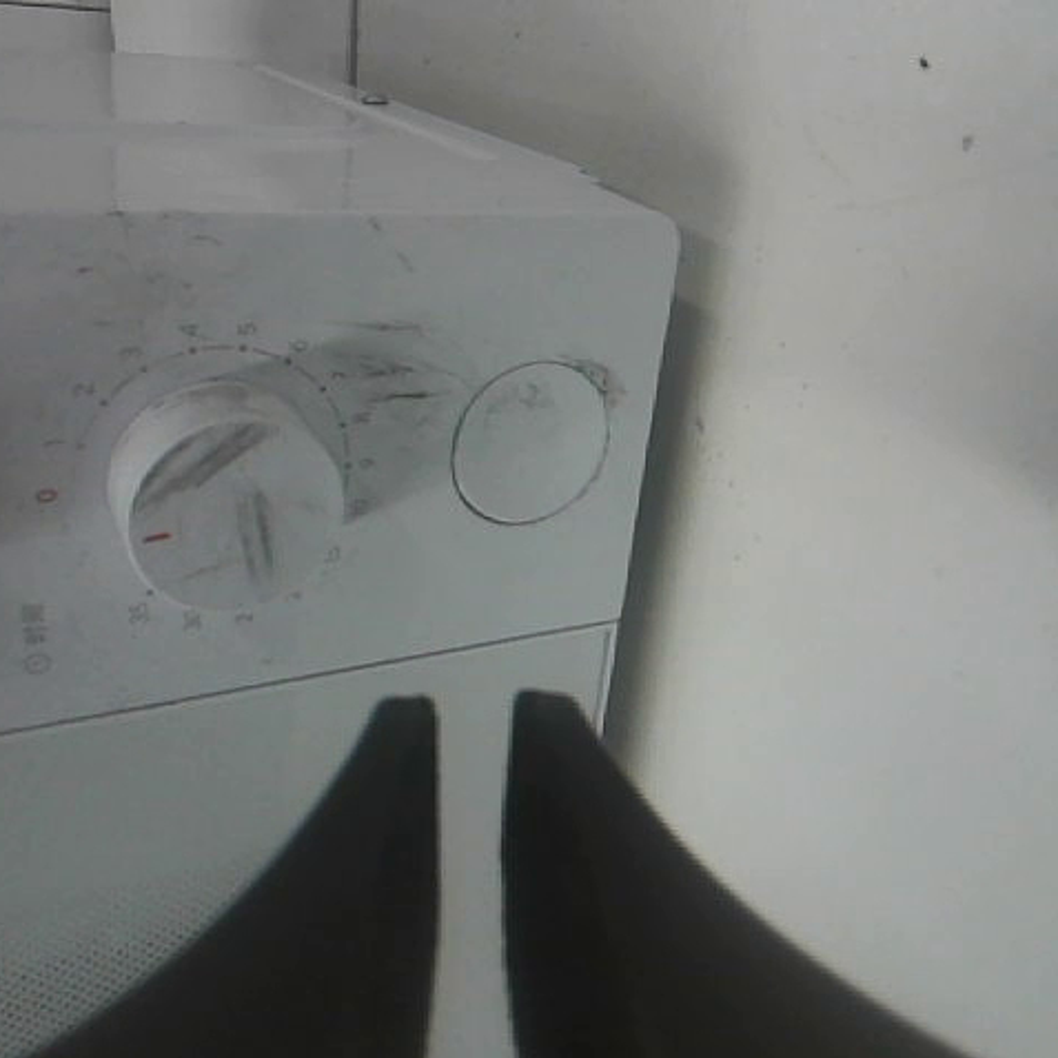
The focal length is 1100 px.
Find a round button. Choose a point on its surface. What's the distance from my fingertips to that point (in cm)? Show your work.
Where the fingertips would meet: pixel (466, 778), depth ≈ 12.0 cm
Round button: pixel (531, 440), depth ≈ 22.2 cm
Ahead = object depth − fingertip depth = 22.2 − 12.0 = 10.2 cm
Right of the fingertips ≈ 1.3 cm
Down from the fingertips ≈ -4.1 cm
Distance = √(ahead² + right² + down²) = √(10.2² + 1.3² + (-4.1)²) = 11.1 cm
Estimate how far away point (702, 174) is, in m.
0.240
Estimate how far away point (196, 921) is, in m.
0.236
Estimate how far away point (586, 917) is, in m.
0.076
